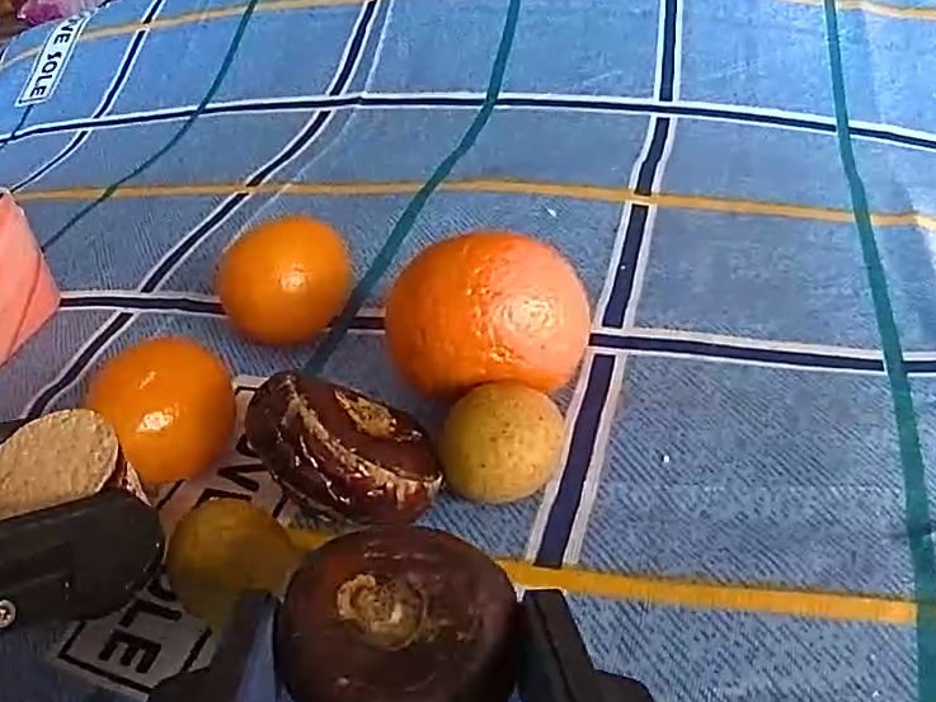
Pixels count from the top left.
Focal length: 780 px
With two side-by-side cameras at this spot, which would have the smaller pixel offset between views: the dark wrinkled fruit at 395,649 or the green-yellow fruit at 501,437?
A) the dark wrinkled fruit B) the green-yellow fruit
B)
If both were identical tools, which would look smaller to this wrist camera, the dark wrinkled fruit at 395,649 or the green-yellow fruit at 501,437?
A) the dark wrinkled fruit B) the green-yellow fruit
B)
